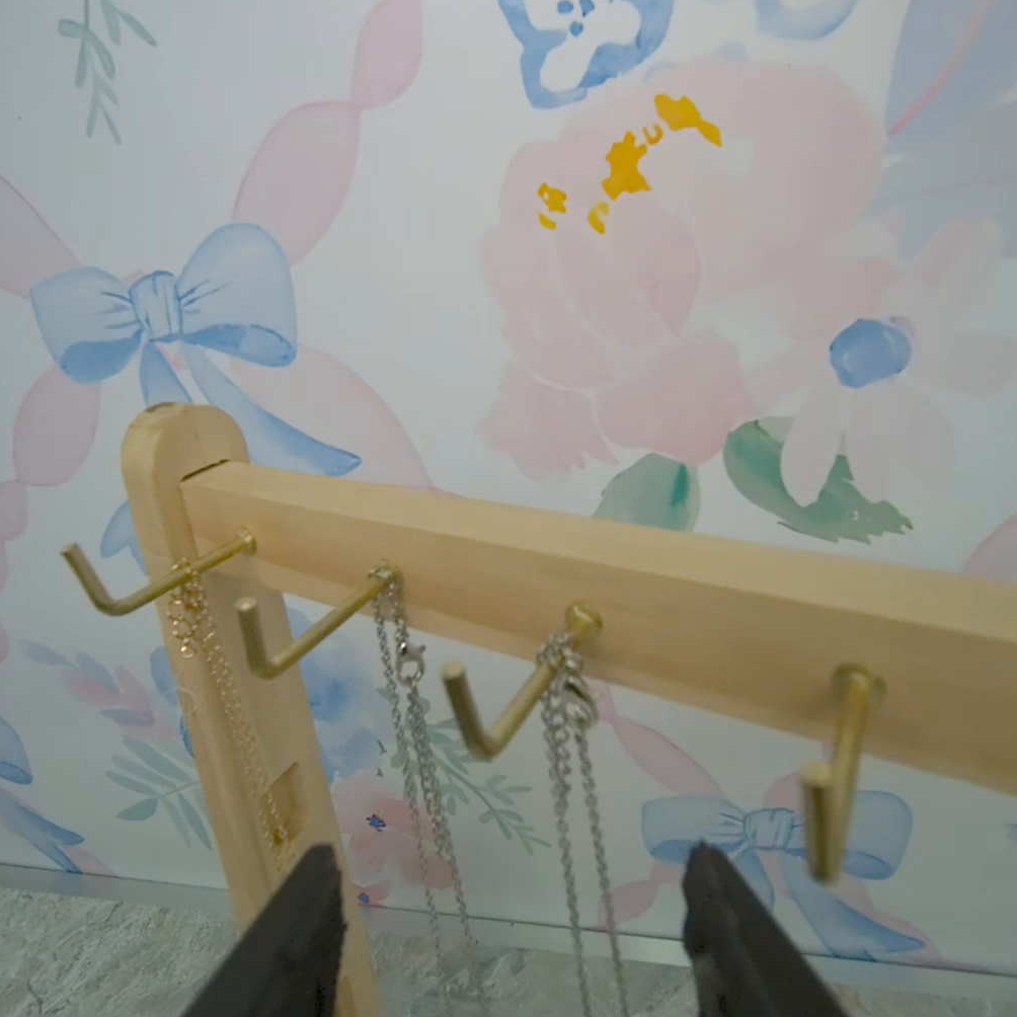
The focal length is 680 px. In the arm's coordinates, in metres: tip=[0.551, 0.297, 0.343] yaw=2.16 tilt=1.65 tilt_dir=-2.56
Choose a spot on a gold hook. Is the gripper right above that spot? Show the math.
Gold hook: at (581, 620)
Going straight down, the gripper lands at: (526, 880)
Gap right in the picture ≈ 0.011 m
Gap up in the picture ≈ 0.026 m
Picture right, in the arm's axes = (cos(yaw), sin(yaw)) = (cos(2.16), sin(2.16)) = (-0.556, 0.831)
Picture up, in the arm's axes = (-sin(yaw), cos(yaw)) = (-0.831, -0.556)
Move = gap right × picture right + gap up × picture up = 0.011 × (-0.556, 0.831) + 0.026 × (-0.831, -0.556) = (-0.028, -0.005) m
Goal = tip + move = (0.551, 0.297) + (-0.028, -0.005) = (0.523, 0.292) m
Length of the move = √((-0.028)² + (-0.005)²) = 0.028 m
Lined up (within 0.02 m)? 0.028 ≥ 0.02, so no
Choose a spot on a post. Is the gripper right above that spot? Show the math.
Post: at (183, 438)
Going straight down, the gripper lands at: (526, 880)
Gap right in the picture ≈ -0.074 m
Gap up in the picture ≈ 0.080 m
Picture right, in the arm's axes = (cos(yaw), sin(yaw)) = (cos(2.16), sin(2.16)) = (-0.556, 0.831)
Picture up, in the arm's axes = (-sin(yaw), cos(yaw)) = (-0.831, -0.556)
Move = gap right × picture right + gap up × picture up = -0.074 × (-0.556, 0.831) + 0.080 × (-0.831, -0.556) = (-0.025, -0.106) m
Goal = tip + move = (0.551, 0.297) + (-0.025, -0.106) = (0.526, 0.191) m
Length of the move = √((-0.025)² + (-0.106)²) = 0.109 m
Lined up (within 0.02 m)? 0.109 ≥ 0.02, so no
